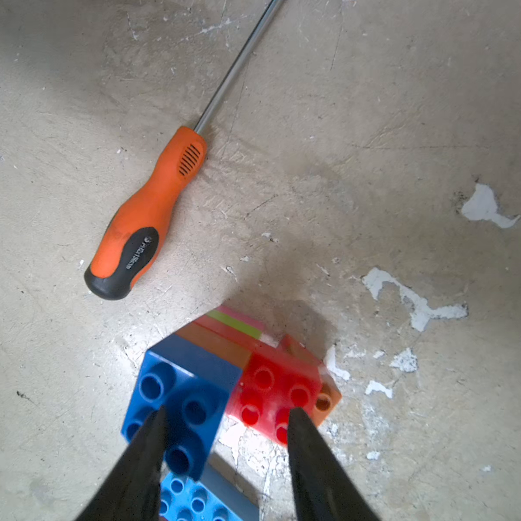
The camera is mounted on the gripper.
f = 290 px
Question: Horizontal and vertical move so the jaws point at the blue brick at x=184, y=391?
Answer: Left 1.4 centimeters, then up 0.9 centimeters

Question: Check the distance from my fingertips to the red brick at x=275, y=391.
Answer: 4.0 centimeters

